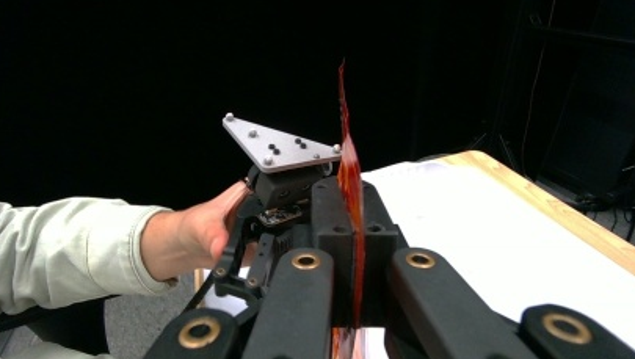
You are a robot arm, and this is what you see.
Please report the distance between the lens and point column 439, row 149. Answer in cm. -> 162.8 centimetres
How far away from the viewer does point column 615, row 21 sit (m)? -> 1.170 metres
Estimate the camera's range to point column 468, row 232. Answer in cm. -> 49.8 centimetres
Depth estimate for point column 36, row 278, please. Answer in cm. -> 34.9 centimetres
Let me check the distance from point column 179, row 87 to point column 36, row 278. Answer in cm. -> 82.9 centimetres
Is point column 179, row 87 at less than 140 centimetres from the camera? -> Yes
